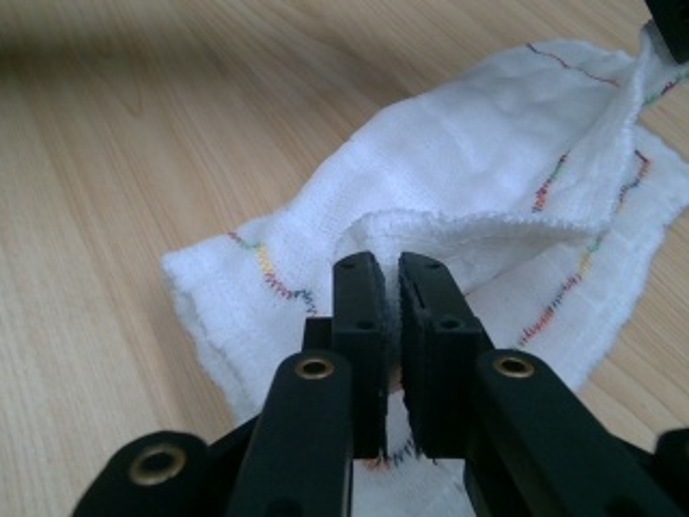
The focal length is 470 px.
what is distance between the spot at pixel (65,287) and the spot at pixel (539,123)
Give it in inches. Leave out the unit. 8.6
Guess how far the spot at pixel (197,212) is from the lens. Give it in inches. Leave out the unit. 7.8
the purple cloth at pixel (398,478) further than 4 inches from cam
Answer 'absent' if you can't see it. absent
